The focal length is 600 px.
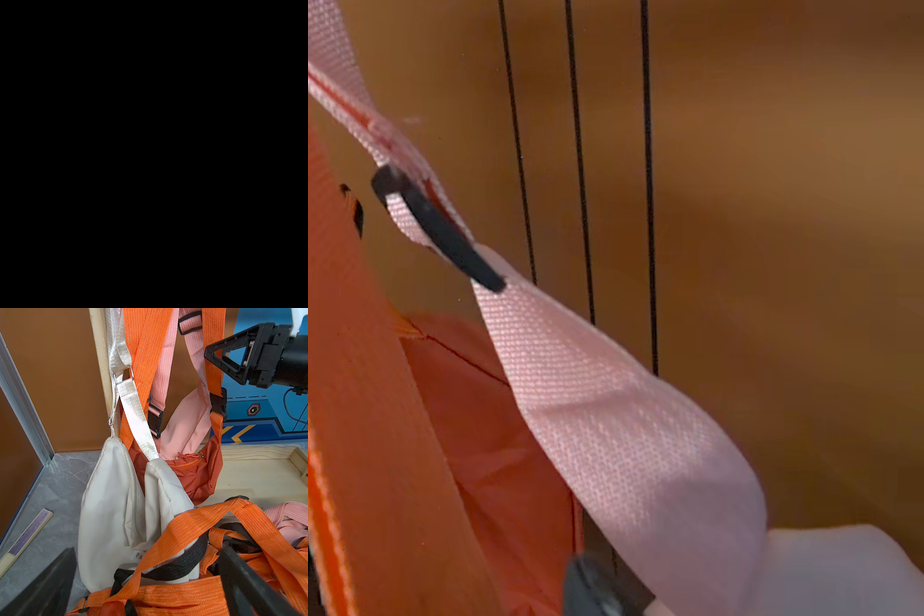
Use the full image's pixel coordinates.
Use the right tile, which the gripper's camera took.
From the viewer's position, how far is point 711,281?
0.298m

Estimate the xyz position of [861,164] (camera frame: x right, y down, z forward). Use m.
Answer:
(0.078, -0.048, 0.245)

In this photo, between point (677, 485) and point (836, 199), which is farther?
point (836, 199)

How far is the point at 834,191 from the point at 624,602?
0.196 meters

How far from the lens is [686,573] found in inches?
6.40

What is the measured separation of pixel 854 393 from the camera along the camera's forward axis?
11.50 inches

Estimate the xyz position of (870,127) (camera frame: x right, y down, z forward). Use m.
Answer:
(0.079, -0.058, 0.238)

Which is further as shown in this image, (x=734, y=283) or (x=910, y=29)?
(x=734, y=283)

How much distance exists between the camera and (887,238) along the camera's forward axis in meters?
0.254

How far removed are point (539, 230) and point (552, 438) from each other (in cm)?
21.2

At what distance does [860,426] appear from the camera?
0.298 meters

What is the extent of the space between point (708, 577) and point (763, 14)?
0.566 feet

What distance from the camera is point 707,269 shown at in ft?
0.973

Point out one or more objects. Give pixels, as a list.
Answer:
- orange strap (357, 373)

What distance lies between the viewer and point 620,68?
0.877 feet

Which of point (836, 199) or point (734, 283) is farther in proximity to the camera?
point (734, 283)

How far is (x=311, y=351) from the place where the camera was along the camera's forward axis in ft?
0.221

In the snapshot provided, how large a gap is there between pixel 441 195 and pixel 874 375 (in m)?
0.219
